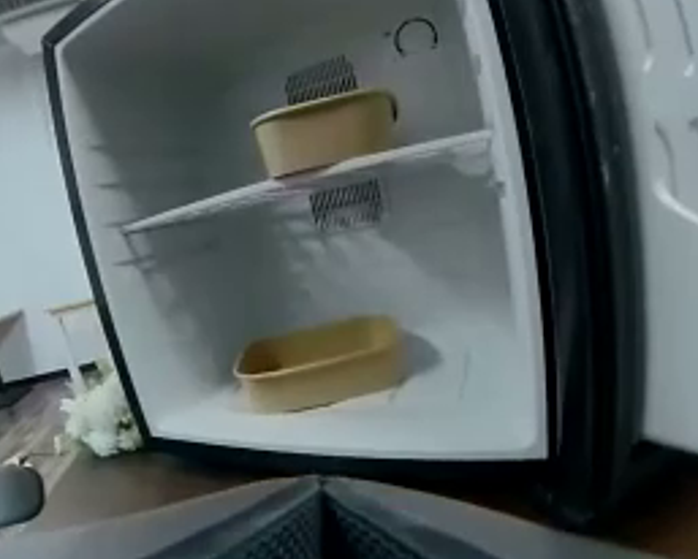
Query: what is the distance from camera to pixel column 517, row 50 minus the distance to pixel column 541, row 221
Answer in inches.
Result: -1.5 in
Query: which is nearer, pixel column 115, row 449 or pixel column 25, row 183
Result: pixel column 115, row 449
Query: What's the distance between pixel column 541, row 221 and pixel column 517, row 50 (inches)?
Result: 3.7 in
